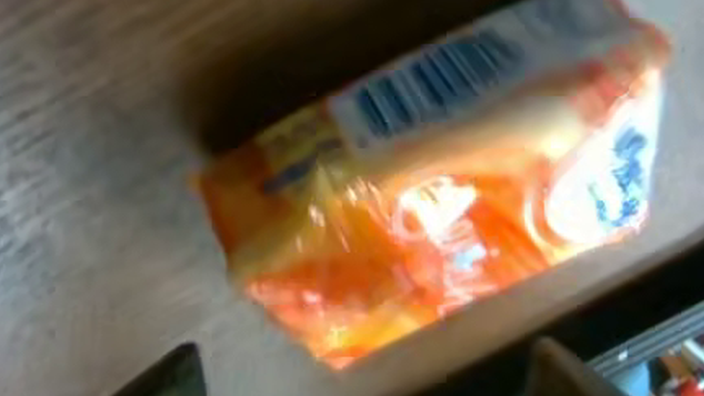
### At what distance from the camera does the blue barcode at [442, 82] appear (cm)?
~7.9 centimeters

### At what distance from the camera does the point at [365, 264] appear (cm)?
~8.3 centimeters

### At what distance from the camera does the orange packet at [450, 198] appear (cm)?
~7.9 centimeters

